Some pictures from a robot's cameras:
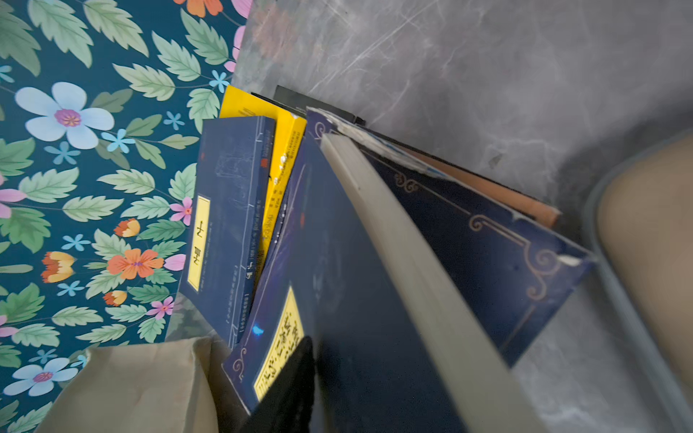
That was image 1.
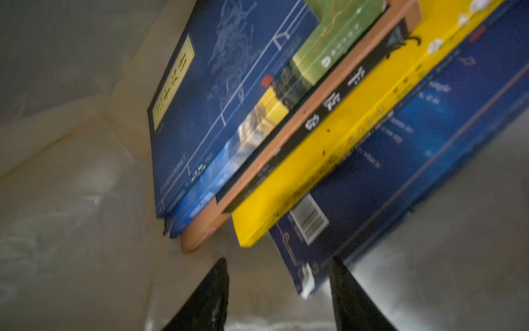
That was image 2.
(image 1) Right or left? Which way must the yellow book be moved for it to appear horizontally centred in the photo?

Right.

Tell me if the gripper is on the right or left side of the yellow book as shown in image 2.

Left.

